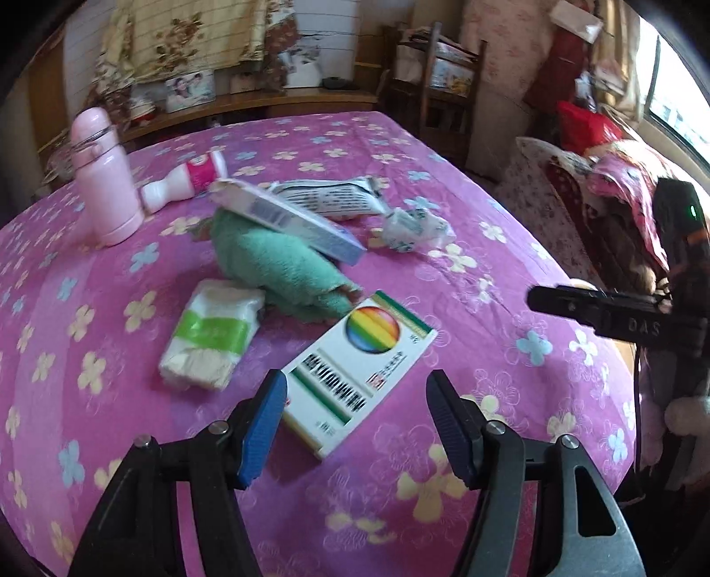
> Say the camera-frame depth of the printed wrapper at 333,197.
Roughly 0.260 m
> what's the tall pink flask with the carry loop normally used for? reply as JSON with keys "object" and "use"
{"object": "pink flask", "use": "holding and carrying drinks"}
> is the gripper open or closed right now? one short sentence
The gripper is open.
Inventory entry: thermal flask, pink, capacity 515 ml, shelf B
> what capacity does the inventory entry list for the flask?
515 ml
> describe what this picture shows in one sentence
A gripper reaches over a table with a purple floral cover holding a green cloth, boxes, small packets and a couple of bottles, with another dark gripper arm at the right.
